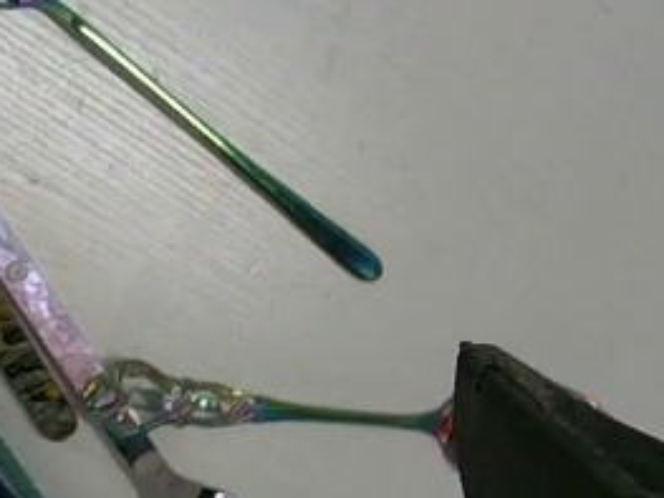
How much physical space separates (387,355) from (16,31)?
0.567 ft

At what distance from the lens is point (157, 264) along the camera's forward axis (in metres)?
0.329

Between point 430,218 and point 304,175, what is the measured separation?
53 mm

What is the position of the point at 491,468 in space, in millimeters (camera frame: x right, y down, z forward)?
(20, 28, 131)

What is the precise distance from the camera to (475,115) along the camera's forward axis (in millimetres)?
377

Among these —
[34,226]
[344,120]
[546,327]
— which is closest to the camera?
[34,226]

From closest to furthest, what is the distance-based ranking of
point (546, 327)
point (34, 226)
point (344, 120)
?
point (34, 226)
point (344, 120)
point (546, 327)

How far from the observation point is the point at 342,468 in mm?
363

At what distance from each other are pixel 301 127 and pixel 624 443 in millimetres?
254

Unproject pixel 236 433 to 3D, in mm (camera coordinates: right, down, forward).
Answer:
(-34, 64, 345)

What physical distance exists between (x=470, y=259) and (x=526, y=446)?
267mm

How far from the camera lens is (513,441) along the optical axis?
0.399 feet

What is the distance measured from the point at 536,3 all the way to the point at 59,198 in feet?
0.640

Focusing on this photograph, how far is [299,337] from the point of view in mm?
352

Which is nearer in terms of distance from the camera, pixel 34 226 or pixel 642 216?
pixel 34 226

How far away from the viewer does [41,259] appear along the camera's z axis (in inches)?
12.30

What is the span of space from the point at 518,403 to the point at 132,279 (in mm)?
224

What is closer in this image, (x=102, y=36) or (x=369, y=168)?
(x=102, y=36)

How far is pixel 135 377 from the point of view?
31.8 cm

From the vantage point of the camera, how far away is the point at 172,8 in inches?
12.81

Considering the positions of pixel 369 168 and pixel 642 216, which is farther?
pixel 642 216

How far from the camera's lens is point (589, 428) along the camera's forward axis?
0.110m

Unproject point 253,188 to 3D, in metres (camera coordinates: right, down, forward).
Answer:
(-0.028, -0.021, 0.341)
